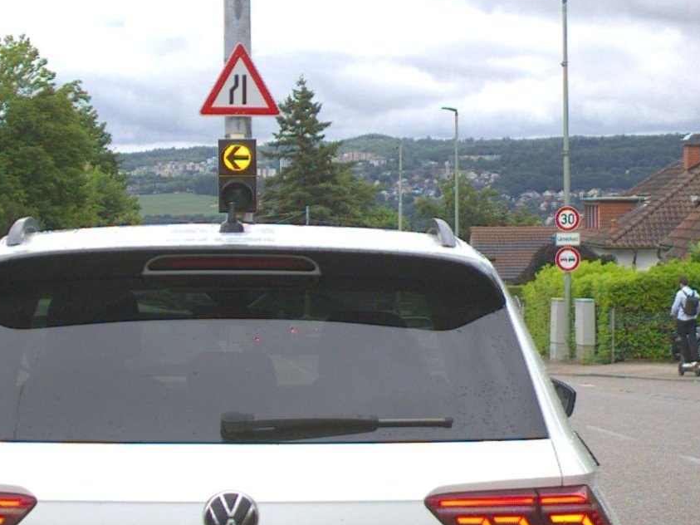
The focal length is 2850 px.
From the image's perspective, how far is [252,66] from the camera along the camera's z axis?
94.1ft

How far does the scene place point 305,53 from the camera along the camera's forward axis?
2867cm

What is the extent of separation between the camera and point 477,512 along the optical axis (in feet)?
18.3

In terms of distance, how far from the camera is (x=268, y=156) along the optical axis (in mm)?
28448
